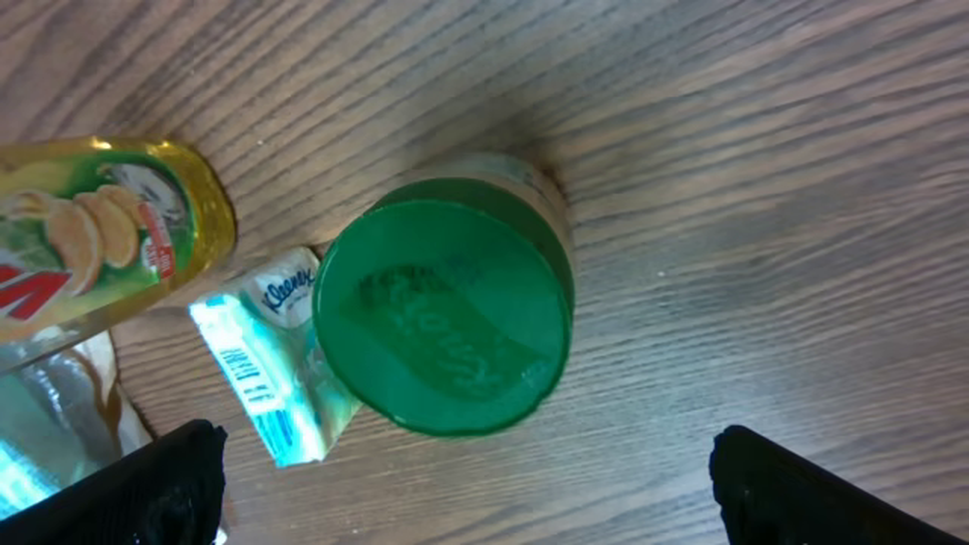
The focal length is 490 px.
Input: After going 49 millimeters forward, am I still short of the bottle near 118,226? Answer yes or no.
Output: yes
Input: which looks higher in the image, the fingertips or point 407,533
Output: the fingertips
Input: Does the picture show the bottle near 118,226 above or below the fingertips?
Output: above
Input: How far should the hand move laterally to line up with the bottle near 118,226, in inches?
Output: 4.8 inches left
